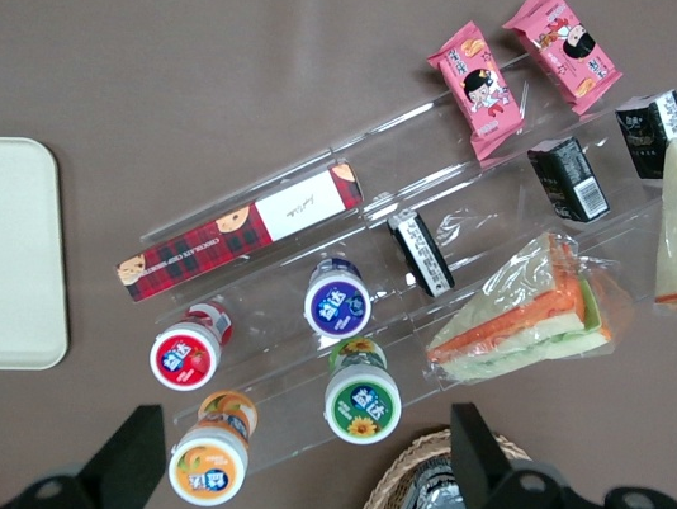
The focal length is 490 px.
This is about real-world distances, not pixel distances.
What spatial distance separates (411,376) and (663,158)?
34.7cm

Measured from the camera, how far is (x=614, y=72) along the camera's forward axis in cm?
48.2

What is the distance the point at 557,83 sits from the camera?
490 mm

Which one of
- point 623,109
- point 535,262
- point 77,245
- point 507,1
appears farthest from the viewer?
point 77,245

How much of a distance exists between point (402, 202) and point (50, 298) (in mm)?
423

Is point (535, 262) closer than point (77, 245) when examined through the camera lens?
Yes

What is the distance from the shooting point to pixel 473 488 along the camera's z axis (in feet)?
0.38

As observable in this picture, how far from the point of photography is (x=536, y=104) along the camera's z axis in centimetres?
53.7

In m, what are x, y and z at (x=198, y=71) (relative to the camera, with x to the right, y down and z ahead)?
(-0.153, -0.200, 0.529)

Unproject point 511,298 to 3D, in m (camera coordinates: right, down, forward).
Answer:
(0.128, 0.033, 0.362)

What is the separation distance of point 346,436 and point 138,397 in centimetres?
34.3

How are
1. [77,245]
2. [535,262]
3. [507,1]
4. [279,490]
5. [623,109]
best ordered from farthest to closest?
1. [279,490]
2. [77,245]
3. [507,1]
4. [623,109]
5. [535,262]

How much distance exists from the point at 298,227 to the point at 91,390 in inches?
13.72

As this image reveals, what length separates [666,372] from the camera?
1.957 feet

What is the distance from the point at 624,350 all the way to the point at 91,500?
635 mm

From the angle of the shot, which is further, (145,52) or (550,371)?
(550,371)

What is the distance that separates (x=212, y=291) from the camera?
557 mm

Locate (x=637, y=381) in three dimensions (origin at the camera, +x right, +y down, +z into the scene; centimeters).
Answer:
(36.8, 15.6, 59.8)

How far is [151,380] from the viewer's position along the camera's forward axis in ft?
1.93

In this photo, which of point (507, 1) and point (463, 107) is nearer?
point (463, 107)

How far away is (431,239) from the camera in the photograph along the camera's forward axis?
0.42 meters

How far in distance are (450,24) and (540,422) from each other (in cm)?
48.3

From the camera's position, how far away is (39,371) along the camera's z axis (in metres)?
0.58
